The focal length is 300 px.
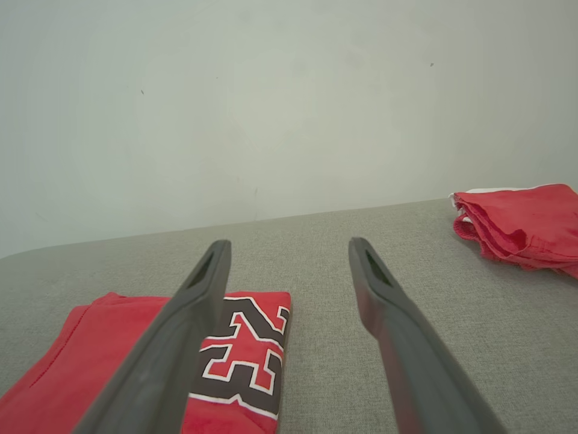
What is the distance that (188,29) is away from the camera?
55.7cm

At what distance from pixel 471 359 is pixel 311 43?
0.550m

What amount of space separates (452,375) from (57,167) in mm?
887

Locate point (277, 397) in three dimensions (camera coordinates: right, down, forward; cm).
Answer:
(-0.8, 12.4, 20.3)

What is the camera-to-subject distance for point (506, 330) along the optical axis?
0.746 feet

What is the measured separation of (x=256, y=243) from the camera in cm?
42.1

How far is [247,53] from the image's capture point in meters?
0.563

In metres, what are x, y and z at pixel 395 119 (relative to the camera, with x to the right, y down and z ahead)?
(0.213, -0.196, 0.584)

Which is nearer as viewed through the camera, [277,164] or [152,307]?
[152,307]

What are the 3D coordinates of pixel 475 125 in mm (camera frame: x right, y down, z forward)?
(371, -183, 571)

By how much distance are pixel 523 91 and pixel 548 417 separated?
0.590 m

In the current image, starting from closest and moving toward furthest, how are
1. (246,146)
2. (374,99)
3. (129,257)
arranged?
(129,257)
(374,99)
(246,146)

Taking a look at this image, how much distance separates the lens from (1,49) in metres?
0.608

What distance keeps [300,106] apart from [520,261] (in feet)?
1.527

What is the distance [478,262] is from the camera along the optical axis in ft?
0.995

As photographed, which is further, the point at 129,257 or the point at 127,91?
the point at 127,91

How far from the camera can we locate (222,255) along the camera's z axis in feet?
0.317

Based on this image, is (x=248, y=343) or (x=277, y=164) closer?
(x=248, y=343)

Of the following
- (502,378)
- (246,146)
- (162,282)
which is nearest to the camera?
(502,378)

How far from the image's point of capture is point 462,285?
277 millimetres

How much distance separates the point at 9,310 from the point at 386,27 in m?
0.715

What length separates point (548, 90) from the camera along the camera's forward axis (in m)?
0.530

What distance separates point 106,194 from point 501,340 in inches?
31.51
